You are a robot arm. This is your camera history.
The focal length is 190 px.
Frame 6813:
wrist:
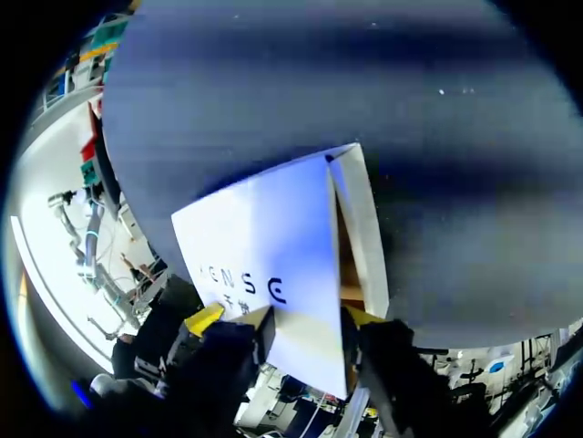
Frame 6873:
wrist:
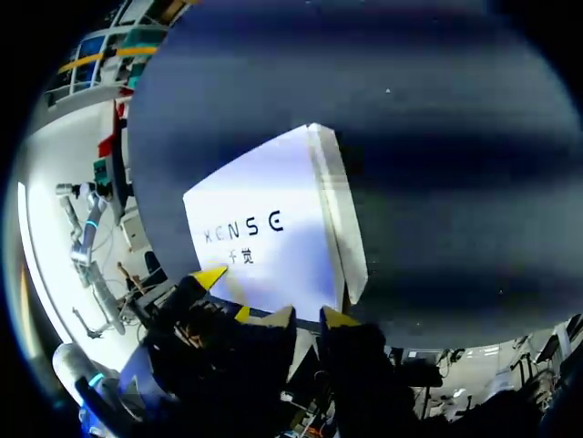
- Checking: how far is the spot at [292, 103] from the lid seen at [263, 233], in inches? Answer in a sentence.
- They're about 4.8 inches apart.
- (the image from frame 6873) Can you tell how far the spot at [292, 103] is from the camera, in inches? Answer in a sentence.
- The camera is 5.7 inches from the spot at [292, 103].
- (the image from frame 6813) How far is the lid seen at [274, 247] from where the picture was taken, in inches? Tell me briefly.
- 3.8 inches from the camera.
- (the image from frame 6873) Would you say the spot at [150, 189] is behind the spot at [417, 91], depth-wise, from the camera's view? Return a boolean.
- True
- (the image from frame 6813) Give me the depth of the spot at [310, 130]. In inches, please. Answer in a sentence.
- The camera is 4.1 inches from the spot at [310, 130].
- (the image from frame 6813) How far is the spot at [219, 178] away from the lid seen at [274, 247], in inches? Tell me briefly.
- approx 4.3 inches
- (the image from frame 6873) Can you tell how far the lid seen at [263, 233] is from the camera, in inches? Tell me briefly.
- Looks like 6.1 inches.
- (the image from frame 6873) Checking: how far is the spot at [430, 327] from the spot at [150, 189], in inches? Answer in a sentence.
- They're about 24.3 inches apart.
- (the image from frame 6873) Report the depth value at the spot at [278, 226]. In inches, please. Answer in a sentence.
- It's about 5.7 inches away.
